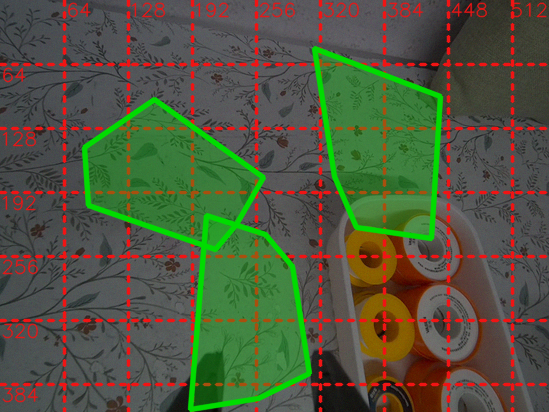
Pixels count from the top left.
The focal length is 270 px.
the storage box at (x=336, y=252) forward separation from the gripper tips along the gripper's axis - 6.3 in
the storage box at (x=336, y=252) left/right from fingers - 2.4 in right
